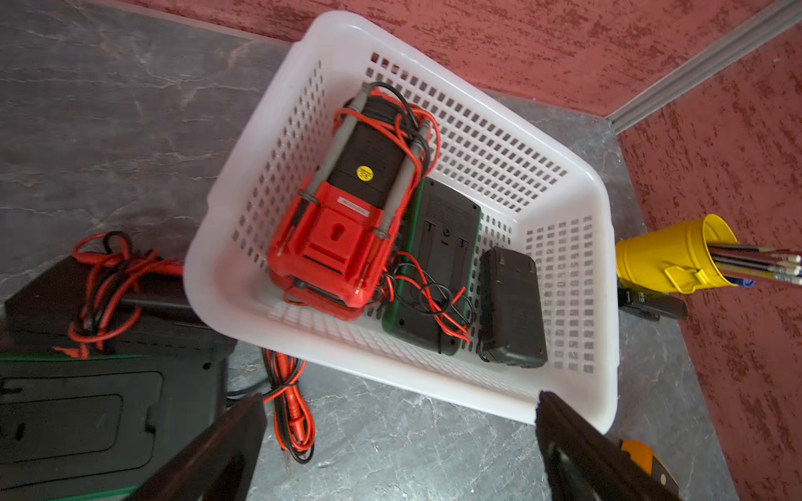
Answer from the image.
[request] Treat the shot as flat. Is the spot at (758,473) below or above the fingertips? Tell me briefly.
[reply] The spot at (758,473) appears below the fingertips in the shot.
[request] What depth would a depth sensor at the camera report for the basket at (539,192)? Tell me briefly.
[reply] Around 355 mm.
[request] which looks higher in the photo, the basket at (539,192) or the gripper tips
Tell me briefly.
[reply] The basket at (539,192) is higher in the photo.
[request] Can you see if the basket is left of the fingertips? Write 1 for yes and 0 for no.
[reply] 0
